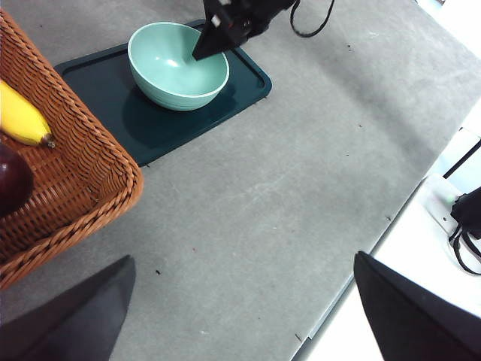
Question: Nudging the banana sideways with fingers on its right side in the camera's view: toward the gripper or away from the gripper?
Answer: away from the gripper

Question: Would it be wrong to say the banana is in the left half of the picture?
Answer: no

